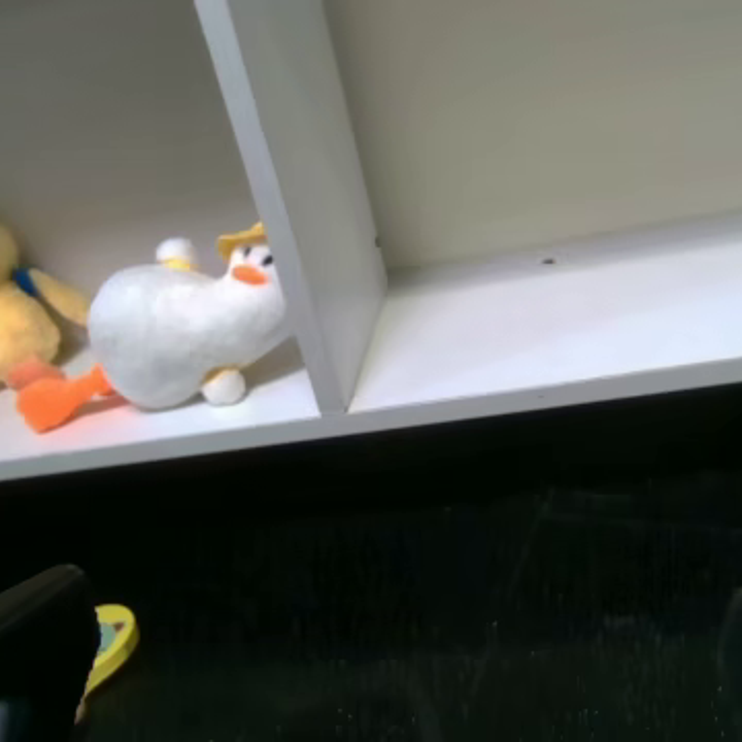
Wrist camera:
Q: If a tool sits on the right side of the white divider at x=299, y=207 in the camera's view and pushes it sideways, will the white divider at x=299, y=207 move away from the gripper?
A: Yes.
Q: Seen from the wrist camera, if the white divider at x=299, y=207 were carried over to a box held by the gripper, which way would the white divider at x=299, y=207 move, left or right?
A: Right.
